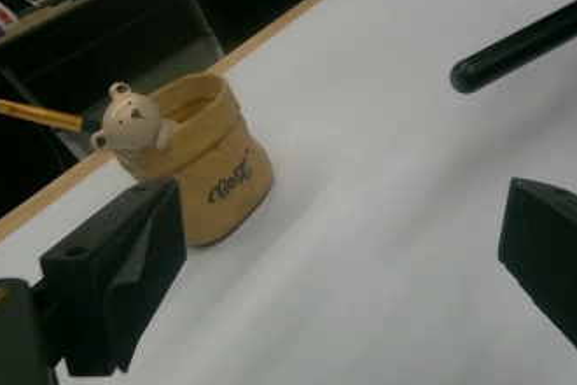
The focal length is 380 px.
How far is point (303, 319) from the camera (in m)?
0.181
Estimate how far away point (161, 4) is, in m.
1.593
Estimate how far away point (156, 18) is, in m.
1.599
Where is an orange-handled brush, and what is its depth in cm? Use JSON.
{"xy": [28, 114], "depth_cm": 18.5}
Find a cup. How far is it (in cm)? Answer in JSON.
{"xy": [215, 168], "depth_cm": 21.4}
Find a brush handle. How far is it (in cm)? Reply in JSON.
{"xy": [548, 34], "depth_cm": 13.1}
